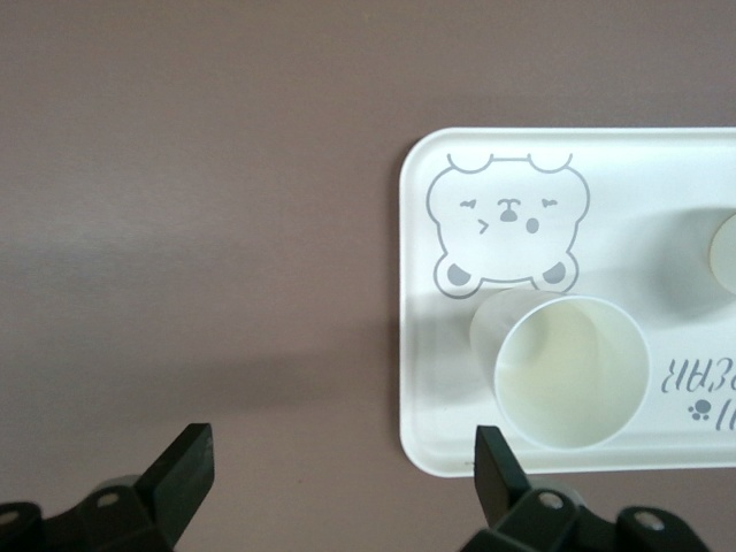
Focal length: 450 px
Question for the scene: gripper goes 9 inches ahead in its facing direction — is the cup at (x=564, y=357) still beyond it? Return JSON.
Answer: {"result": false}
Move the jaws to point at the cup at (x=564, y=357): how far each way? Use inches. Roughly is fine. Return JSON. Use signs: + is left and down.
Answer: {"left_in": -5, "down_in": 0}
